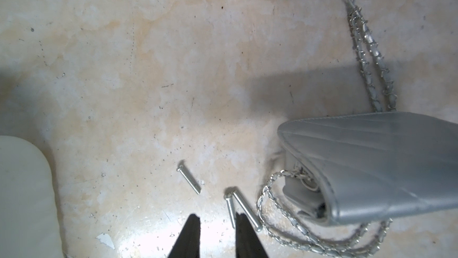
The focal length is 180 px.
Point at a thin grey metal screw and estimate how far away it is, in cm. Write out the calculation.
Position in the image: (182, 168)
Opposite edges: (178, 165), (200, 190)
Size in the image = sqrt((200 - 178)^2 + (190 - 165)^2) = 33 px
Actual size ≈ 3.3 cm
Distance = focal length * actual size / size in the image = 180 * 3.3 / 33 = 18.0 cm
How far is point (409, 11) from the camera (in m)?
0.17
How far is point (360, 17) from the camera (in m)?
0.17
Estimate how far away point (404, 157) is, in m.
0.10
